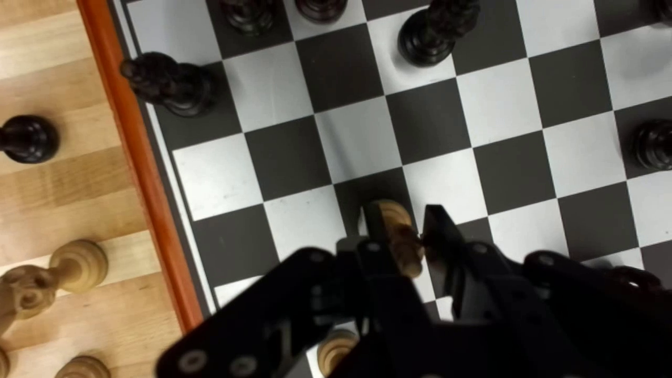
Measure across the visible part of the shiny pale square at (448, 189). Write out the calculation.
True span ~ 4.0 cm
Endpoints: (411, 200), (480, 181)
Apparent span = sqrt((480 - 411)**2 + (200 - 181)**2) = 72 px
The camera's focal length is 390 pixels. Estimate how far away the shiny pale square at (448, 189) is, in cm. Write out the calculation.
Distance from the camera = focal length * true span / apparent span = 390 * 4.0 / 72 = 21.7 cm
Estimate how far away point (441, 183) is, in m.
0.215
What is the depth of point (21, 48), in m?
0.218
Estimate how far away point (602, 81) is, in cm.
21.0
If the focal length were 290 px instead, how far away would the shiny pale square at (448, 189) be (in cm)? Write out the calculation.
Distance from the camera = focal length * true span / apparent span = 290 * 4.0 / 72 = 16.1 cm
